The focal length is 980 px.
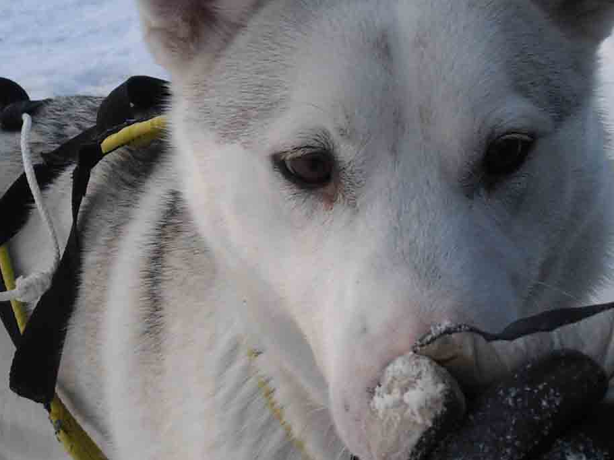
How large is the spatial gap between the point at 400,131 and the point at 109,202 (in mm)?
970

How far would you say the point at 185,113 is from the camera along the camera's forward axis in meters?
1.64

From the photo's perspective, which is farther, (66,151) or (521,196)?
(66,151)

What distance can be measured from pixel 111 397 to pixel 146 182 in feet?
1.59

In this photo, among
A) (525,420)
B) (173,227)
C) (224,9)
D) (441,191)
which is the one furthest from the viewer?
(173,227)

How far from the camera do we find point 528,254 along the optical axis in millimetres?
1401

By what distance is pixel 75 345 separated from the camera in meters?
2.03

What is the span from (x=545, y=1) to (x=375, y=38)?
33 centimetres

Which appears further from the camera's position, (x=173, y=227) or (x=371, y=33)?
(x=173, y=227)

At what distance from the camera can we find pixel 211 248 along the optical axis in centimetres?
164

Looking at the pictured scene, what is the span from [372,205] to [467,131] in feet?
0.52

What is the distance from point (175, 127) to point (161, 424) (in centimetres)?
55

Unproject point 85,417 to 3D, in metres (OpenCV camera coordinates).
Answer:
(-0.48, 0.40, 2.08)

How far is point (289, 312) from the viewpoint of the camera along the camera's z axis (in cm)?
149

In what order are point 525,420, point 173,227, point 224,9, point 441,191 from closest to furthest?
point 525,420 → point 441,191 → point 224,9 → point 173,227

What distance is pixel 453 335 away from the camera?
1144 mm

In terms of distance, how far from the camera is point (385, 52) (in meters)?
1.38

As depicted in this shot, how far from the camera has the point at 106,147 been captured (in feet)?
6.53

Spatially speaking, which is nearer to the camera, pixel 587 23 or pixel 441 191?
pixel 441 191

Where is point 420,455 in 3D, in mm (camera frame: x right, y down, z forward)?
(124, 250, 1121)

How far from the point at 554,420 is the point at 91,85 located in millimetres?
4919

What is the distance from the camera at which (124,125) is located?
6.73 ft

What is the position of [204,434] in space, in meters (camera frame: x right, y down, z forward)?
(-0.18, 0.35, 1.69)
